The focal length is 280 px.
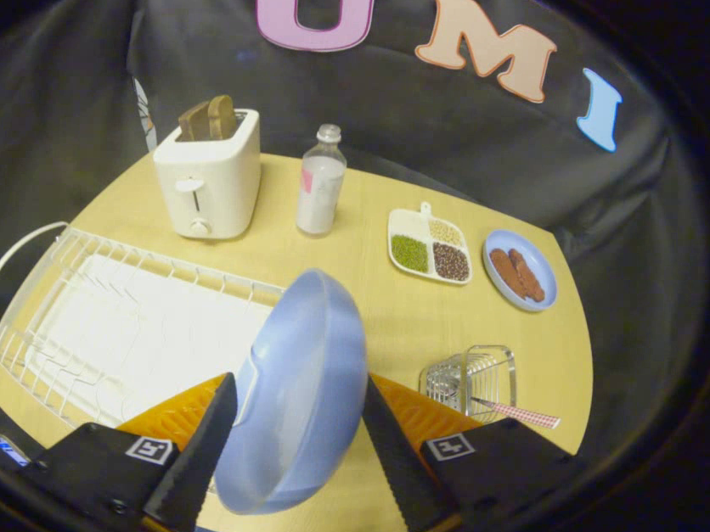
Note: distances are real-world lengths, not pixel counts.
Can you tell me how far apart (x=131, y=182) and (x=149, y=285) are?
1.115 ft

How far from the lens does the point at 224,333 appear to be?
0.283m

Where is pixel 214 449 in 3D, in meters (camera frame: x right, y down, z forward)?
(-0.050, 0.082, 0.074)

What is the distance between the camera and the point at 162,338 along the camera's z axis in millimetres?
257

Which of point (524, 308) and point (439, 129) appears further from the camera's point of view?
point (439, 129)

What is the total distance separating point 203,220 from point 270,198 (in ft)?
0.534

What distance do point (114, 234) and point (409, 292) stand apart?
0.495 meters

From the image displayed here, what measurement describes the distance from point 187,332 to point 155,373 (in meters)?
0.071

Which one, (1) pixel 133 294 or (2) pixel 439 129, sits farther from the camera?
(2) pixel 439 129

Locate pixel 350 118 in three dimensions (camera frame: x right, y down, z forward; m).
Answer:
(0.005, -0.440, 0.631)

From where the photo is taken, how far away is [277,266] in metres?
0.384

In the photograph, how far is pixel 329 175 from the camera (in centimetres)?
34.7

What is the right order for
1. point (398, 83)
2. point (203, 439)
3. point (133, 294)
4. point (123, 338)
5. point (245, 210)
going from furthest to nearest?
point (398, 83) → point (245, 210) → point (133, 294) → point (123, 338) → point (203, 439)

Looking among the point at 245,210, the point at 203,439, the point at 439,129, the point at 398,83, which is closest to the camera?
the point at 203,439

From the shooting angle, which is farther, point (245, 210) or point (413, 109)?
point (413, 109)

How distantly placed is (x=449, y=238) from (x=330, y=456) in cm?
46.9

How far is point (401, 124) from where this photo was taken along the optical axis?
2.053ft

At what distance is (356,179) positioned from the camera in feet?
1.889

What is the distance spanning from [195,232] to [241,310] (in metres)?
0.157

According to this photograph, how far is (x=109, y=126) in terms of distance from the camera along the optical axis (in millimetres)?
419

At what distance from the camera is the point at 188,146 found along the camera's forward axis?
0.282m

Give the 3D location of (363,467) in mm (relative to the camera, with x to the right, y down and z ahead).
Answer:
(24, 253, 230)

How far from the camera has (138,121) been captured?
1.665 feet
